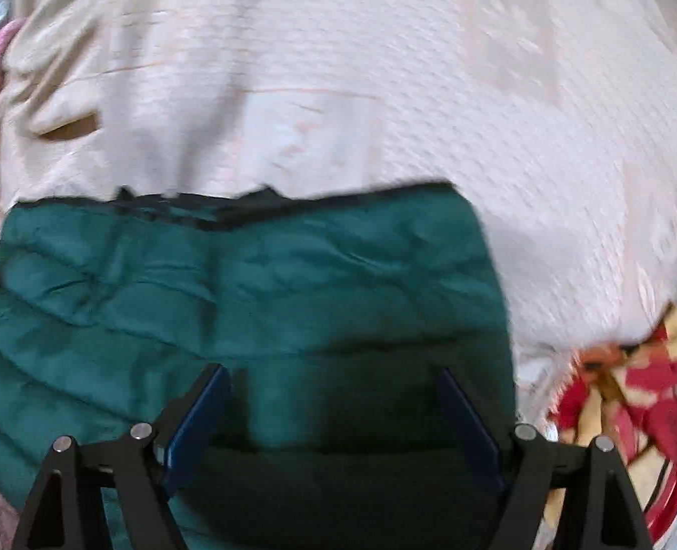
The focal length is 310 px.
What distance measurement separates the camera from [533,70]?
0.187 meters

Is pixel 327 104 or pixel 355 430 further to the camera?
pixel 327 104

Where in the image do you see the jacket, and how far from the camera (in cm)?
(245,284), 15.4 cm

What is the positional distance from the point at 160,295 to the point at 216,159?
0.152 meters

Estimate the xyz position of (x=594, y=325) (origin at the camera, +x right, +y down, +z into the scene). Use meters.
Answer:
(0.210, 0.039, 0.183)

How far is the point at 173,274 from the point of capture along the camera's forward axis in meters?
0.155

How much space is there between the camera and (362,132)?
0.775ft

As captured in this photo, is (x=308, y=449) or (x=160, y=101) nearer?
(x=308, y=449)

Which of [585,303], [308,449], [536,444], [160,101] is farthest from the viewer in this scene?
[160,101]

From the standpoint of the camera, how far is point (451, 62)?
0.205m

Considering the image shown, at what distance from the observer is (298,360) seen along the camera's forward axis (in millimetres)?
130

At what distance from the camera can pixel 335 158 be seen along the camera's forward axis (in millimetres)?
244

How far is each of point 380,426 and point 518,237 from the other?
0.179m

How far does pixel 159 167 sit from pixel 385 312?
0.801 feet

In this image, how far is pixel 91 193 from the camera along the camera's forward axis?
0.850 ft

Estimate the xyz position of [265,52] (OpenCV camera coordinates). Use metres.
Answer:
(-0.065, -0.202, 0.218)

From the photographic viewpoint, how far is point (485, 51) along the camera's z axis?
0.640 ft

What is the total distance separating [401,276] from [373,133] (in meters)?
0.146
